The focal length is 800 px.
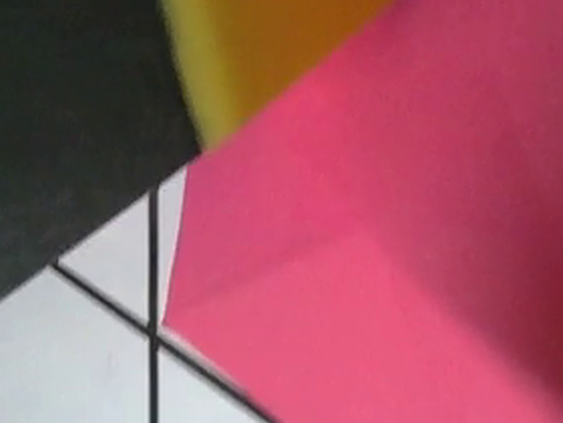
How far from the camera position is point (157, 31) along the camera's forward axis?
0.086 m

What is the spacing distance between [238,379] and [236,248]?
1.13 inches

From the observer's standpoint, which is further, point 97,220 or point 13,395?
point 13,395

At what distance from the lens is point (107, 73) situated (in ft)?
0.283

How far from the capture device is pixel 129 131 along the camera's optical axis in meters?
0.088

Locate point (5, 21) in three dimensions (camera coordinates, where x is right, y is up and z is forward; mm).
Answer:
(-30, 20, 83)

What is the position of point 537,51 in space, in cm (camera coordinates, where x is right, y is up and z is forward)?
(3.2, 2.0, 10.0)

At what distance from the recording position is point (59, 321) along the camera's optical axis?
8.70 inches

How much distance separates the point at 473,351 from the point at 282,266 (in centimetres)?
4.1

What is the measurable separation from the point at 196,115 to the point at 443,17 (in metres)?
0.041

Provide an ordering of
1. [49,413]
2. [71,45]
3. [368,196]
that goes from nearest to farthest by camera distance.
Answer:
[71,45] < [368,196] < [49,413]

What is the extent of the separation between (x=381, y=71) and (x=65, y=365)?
0.145 m

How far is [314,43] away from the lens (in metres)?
0.097

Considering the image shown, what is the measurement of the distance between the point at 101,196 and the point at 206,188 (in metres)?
0.067

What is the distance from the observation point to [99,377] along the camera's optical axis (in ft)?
0.692

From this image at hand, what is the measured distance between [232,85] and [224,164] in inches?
2.46

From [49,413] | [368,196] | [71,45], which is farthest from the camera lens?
[49,413]

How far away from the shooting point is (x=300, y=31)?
9.6 centimetres

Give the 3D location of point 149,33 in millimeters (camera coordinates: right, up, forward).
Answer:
(-14, 19, 86)

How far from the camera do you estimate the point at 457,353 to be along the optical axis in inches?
4.75

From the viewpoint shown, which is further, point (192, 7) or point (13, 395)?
point (13, 395)

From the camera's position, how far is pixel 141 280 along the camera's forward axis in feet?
0.601

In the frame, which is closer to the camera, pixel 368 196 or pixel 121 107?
pixel 121 107
